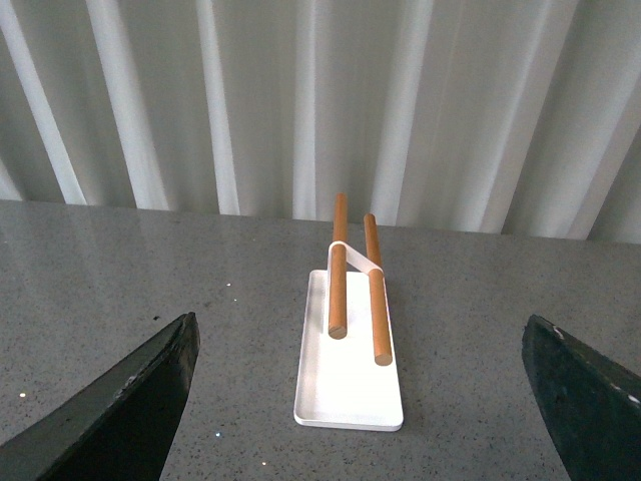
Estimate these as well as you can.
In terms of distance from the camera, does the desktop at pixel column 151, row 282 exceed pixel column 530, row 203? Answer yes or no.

no

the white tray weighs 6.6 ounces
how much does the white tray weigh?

the white tray weighs 6.6 ounces.

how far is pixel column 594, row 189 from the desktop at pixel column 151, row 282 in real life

roughly 72.4 centimetres

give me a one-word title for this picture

rods

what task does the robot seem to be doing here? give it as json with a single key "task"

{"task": "picking up or placing the brown sticks at the white tray"}

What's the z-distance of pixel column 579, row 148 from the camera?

roughly 63.8 centimetres

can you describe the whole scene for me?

a shallow white tray sits on a dark grey speckled surface, with two brown rods joined by a pale band lying over it and sticking out past its far end. a pale grey pleated curtain hangs across the back. two dark gripper fingers poke in from the left and right edges.

